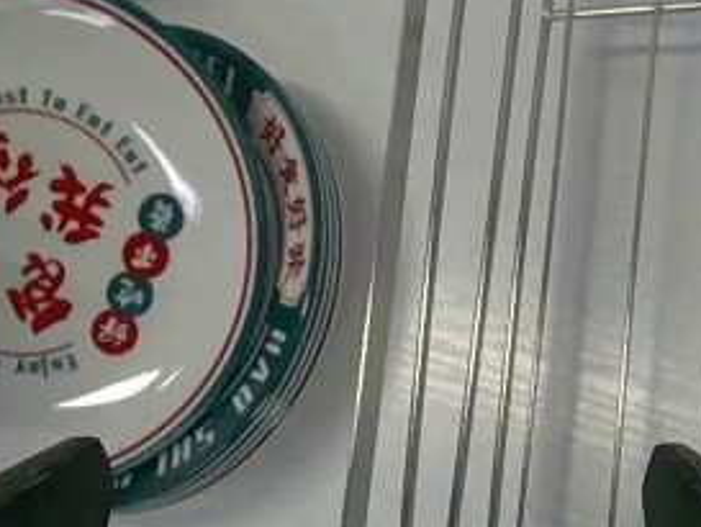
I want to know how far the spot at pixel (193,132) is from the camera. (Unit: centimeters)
The spot at pixel (193,132) lies at roughly 37.7 cm from the camera.

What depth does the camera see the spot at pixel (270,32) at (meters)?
The spot at pixel (270,32) lies at roughly 0.449 m from the camera.

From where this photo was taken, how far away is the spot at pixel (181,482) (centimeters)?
Relative to the camera, the spot at pixel (181,482) sits at a depth of 37.2 cm.

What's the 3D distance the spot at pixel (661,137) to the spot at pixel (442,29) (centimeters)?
A string stretched from the spot at pixel (661,137) to the spot at pixel (442,29) would measure 10.3 cm.

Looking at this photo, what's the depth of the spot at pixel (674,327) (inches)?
The depth of the spot at pixel (674,327) is 13.5 in.

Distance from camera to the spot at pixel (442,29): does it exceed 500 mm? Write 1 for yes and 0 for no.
0

